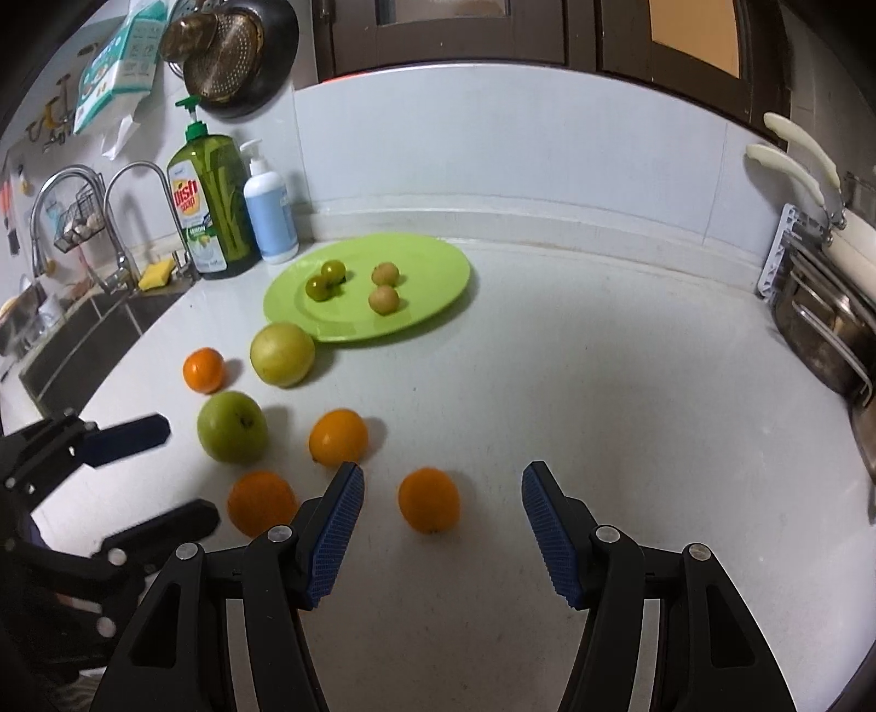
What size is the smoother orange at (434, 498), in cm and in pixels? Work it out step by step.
True size ~ 3.1 cm
Edge pixels: (398, 505), (459, 495)
Apparent size = sqrt((459 - 398)**2 + (505 - 495)**2) = 62 px
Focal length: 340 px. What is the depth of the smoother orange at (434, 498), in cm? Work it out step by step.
Depth = focal length * true size / apparent size = 340 * 3.1 / 62 = 17.0 cm
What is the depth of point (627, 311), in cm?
31.0
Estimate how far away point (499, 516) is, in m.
0.176
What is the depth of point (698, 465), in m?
0.182
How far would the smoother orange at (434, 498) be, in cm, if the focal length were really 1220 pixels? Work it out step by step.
Depth = focal length * true size / apparent size = 1220 * 3.1 / 62 = 61.0 cm
